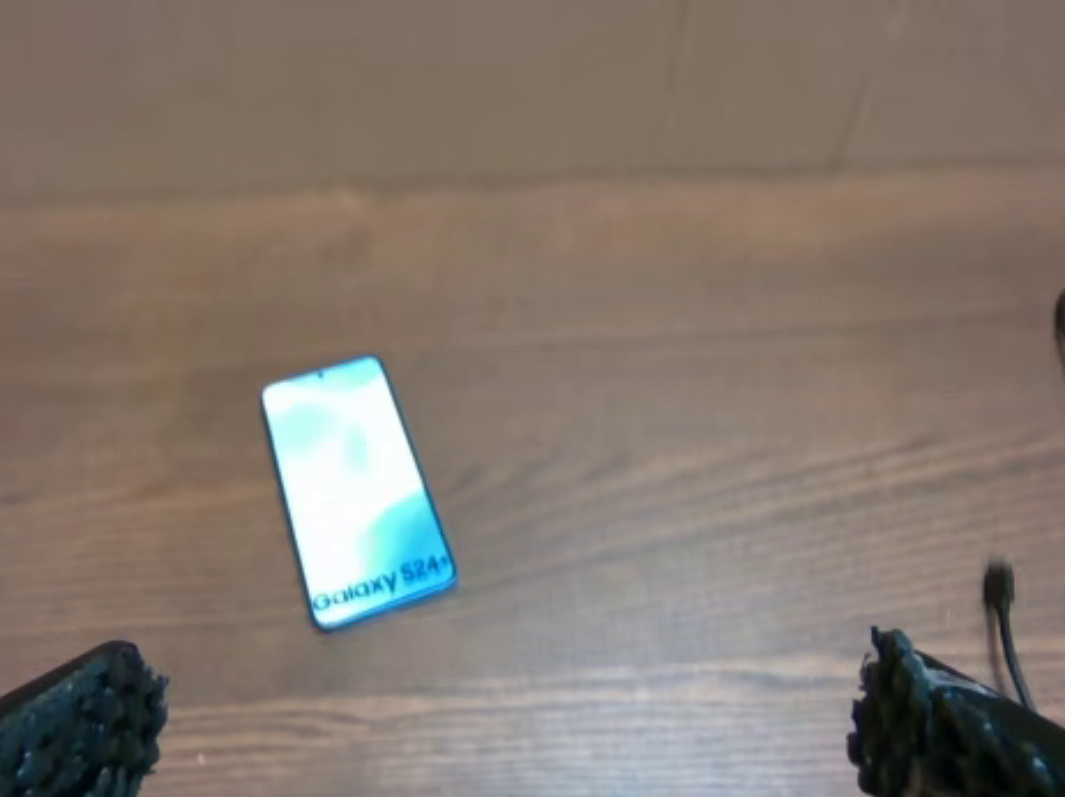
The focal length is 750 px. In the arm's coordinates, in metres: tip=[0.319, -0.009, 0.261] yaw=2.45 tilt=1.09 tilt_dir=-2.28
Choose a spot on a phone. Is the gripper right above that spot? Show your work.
Phone: pixel (367, 533)
Where the gripper would land: below the picture
Error right in the picture ≈ -0.069 m
Error up in the picture ≈ 0.155 m
Picture right, in the arm's axes = (cos(yaw), sin(yaw)) = (cos(2.45), sin(2.45)) = (-0.770, 0.638)
Picture up, in the arm's axes = (-sin(yaw), cos(yaw)) = (-0.638, -0.770)
Move = error right · picture right + error up · picture up = -0.069 · (-0.770, 0.638) + 0.155 · (-0.638, -0.770) = (-0.046, -0.163) m
Target = tip + move = (0.319, -0.009) + (-0.046, -0.163) = (0.273, -0.172) m
Length of the move = √((-0.046)² + (-0.163)²) = 0.169 m
Lined up (within 0.02 m)? 0.169 ≥ 0.02, so no
